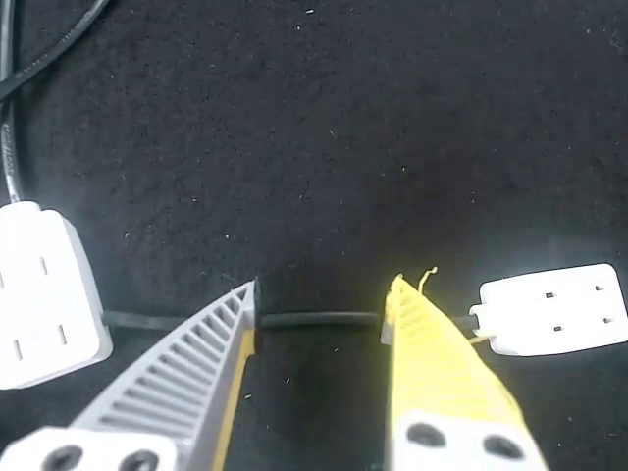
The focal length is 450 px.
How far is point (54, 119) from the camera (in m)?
0.18
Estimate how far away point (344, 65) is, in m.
0.21
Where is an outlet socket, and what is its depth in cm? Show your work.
Pixel: (554, 307)
Opposite edges: (541, 272), (555, 354)
Size in the image = √((555 − 541)² + (354 − 272)²) = 83 px
Physical size ≈ 3.0 cm
Distance from the camera = focal length × physical size / size in the image = 450 × 3.0 / 83 = 16.3 cm
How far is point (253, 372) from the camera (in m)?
0.16
